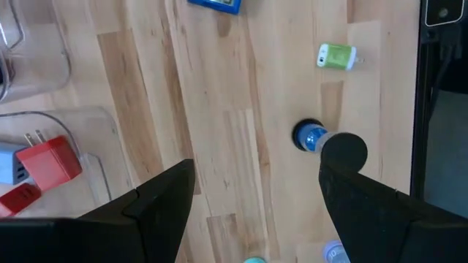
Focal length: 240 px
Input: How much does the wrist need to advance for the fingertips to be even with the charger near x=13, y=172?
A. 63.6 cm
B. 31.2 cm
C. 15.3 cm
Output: C
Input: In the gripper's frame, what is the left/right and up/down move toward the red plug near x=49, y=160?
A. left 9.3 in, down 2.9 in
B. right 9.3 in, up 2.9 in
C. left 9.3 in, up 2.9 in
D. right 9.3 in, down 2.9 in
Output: A
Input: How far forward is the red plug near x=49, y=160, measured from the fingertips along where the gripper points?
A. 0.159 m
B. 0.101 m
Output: A
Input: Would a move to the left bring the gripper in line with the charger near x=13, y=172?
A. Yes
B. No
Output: A
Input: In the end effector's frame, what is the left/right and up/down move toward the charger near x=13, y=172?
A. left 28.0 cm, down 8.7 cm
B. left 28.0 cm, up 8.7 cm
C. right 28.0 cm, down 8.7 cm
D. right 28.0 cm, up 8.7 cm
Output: A
